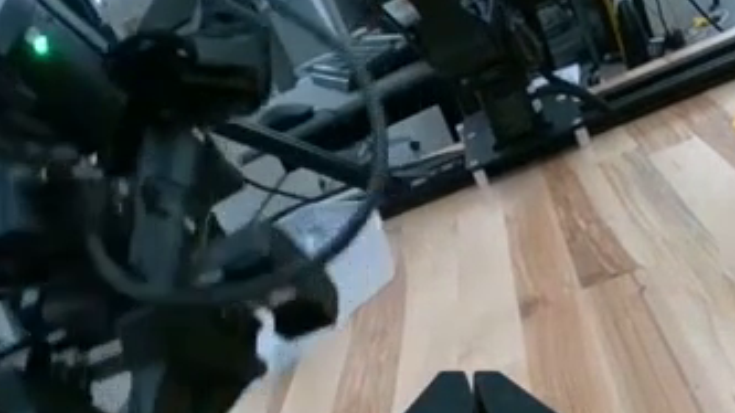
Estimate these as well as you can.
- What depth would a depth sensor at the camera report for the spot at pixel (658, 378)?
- Close to 346 mm.
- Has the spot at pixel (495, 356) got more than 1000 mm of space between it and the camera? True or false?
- false
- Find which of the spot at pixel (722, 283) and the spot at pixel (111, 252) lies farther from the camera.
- That's the spot at pixel (722, 283).
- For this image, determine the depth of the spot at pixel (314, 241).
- Close to 639 mm.
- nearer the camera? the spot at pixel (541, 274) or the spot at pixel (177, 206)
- The nearer one is the spot at pixel (177, 206).
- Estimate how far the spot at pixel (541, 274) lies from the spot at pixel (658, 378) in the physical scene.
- Straight line: 161 mm.
